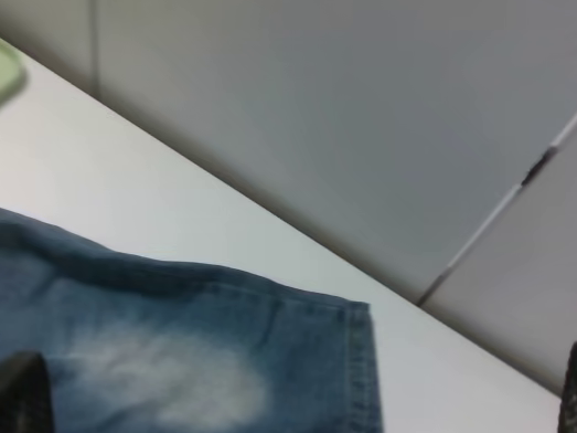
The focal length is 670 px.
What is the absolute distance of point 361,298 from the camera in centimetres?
63.8

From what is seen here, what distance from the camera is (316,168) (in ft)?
2.065

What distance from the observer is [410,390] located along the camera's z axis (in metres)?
0.599

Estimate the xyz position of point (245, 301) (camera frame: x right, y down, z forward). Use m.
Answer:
(-0.038, 0.074, 0.589)

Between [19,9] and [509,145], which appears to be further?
[19,9]

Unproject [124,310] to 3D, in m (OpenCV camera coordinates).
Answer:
(-0.135, 0.078, 0.554)

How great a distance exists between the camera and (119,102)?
0.710 meters

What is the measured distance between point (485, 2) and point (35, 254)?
1.253 feet

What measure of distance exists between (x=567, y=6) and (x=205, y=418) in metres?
0.386

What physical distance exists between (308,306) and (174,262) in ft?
0.423

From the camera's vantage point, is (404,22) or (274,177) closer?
(404,22)

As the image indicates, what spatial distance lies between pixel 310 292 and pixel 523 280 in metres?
0.190

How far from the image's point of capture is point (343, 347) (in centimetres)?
60.3

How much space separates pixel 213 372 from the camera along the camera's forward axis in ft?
1.806

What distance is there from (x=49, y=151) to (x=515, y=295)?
0.454 meters

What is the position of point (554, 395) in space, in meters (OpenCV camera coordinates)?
(0.249, 0.168, 0.634)

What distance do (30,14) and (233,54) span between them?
0.805 feet

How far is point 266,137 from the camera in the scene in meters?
0.633

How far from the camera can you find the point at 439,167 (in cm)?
55.2

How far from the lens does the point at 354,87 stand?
538 mm
